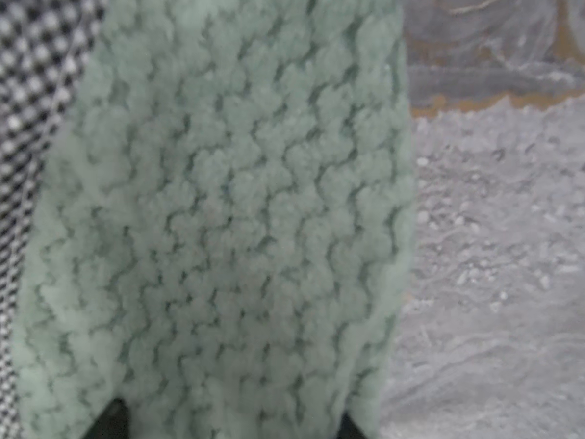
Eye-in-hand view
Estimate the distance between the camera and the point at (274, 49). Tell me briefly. Maybe 79 millimetres.
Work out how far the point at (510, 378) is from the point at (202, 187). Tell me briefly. Approximately 102 millimetres.
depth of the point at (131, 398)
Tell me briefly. Depth: 80 millimetres.
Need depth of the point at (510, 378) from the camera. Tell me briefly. I'd estimate 108 millimetres.
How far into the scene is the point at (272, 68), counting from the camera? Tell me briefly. The depth is 79 millimetres.
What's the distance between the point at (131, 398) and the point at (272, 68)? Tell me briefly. It's about 87 millimetres.
